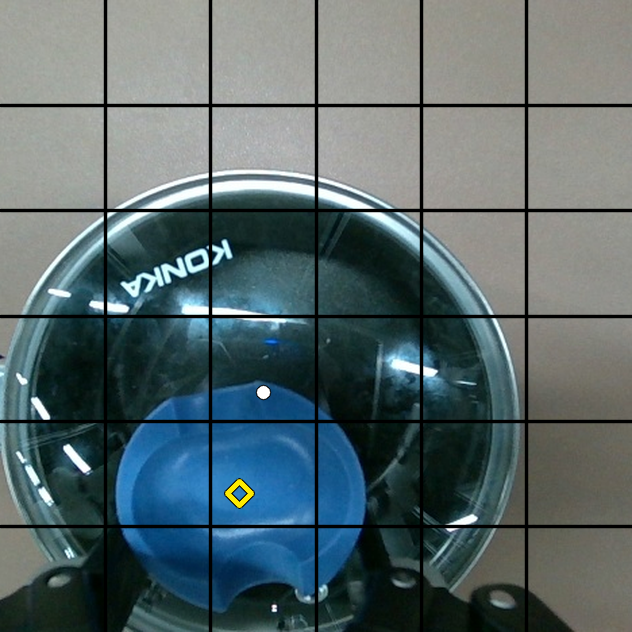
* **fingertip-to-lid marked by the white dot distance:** 5.7 centimeters
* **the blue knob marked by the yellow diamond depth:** 12.2 centimeters
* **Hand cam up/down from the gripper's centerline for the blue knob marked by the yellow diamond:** up
